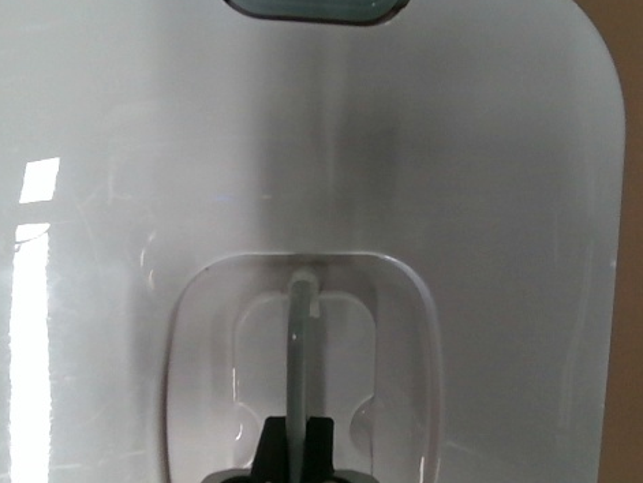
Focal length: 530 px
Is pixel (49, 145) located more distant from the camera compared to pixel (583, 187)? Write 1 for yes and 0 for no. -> 0
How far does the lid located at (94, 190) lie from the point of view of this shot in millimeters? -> 173 millimeters
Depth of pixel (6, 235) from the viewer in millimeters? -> 170 millimeters
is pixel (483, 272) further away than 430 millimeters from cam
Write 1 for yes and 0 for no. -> 0
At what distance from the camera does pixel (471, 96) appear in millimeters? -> 186 millimeters
